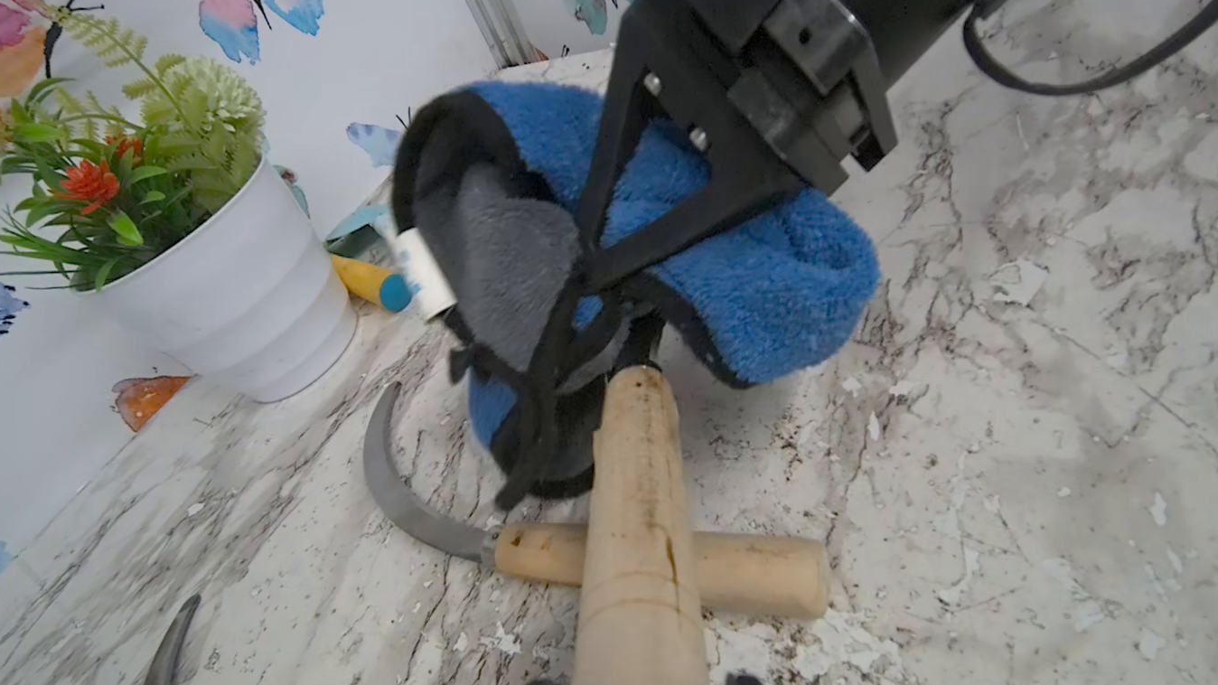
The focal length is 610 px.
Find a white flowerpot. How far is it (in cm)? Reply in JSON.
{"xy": [240, 304], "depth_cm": 35.2}
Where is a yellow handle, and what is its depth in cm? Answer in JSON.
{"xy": [758, 575], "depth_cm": 19.6}
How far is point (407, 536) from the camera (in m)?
0.29
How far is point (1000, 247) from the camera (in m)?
0.27
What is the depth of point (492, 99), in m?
0.17
